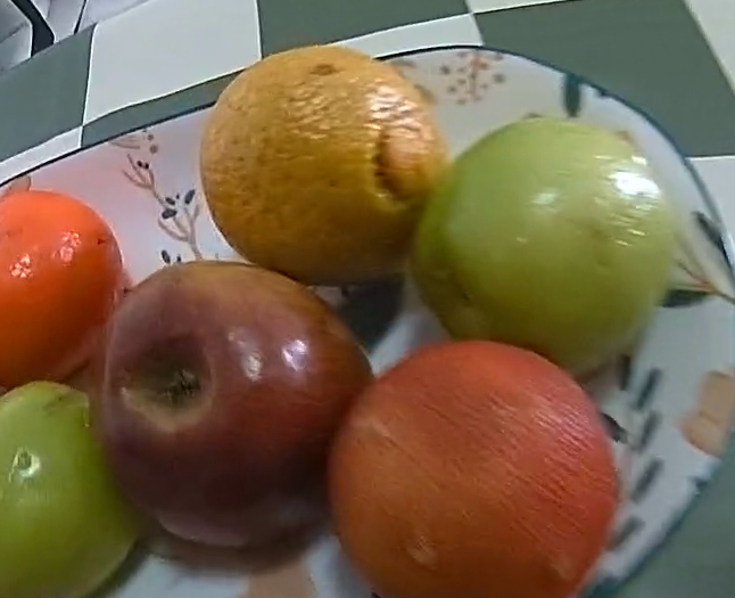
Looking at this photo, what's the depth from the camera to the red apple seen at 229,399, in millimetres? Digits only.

127

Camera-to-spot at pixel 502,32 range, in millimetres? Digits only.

231

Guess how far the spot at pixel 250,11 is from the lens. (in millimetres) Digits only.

269

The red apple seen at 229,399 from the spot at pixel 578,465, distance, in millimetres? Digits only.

63

